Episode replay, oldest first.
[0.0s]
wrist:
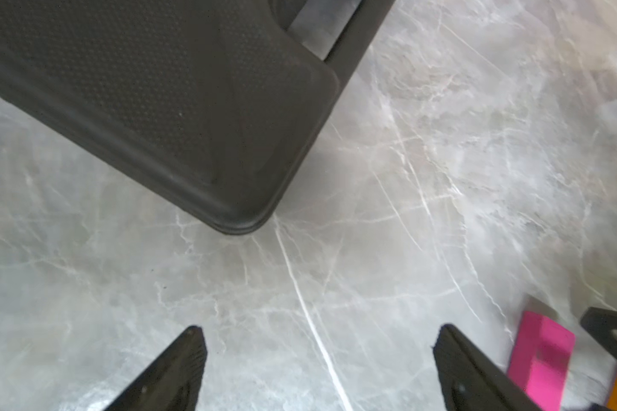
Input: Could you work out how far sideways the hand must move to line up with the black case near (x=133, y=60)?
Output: Maybe 5.8 centimeters left.
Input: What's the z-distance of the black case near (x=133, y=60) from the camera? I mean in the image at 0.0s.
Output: Close to 8.9 centimeters.
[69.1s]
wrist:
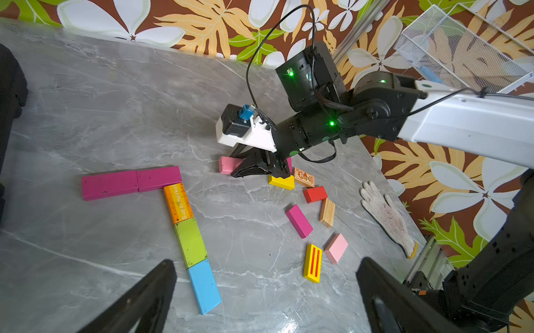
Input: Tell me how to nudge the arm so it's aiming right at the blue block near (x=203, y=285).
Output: Move 8.5 centimeters left and 16.8 centimeters down.
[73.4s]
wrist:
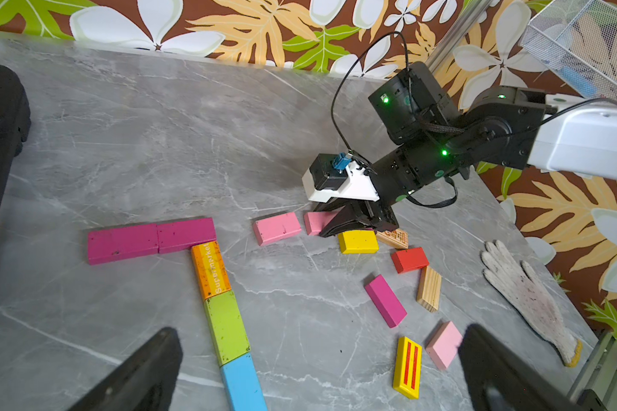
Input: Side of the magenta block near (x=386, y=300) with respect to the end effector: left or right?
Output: right
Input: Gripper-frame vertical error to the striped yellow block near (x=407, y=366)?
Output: Just 26.6 centimeters down.
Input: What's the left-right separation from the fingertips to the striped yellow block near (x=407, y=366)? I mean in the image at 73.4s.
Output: Best guess: 11.0 centimeters right.
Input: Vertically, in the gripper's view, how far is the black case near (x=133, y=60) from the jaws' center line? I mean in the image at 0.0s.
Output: 7.9 centimeters up.
